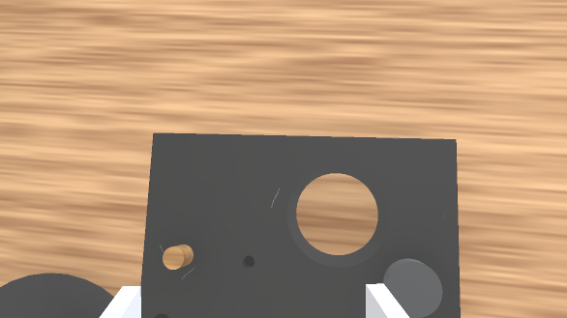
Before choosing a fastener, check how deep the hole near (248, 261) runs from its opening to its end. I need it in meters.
0.007 m

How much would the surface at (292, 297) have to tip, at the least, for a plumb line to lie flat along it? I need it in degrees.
90°

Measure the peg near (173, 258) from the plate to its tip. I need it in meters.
0.016 m

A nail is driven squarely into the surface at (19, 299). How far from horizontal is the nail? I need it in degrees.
73°

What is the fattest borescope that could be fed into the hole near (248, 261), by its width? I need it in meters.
0.006 m

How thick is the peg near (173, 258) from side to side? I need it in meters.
0.011 m

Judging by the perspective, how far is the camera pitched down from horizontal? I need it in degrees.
82°

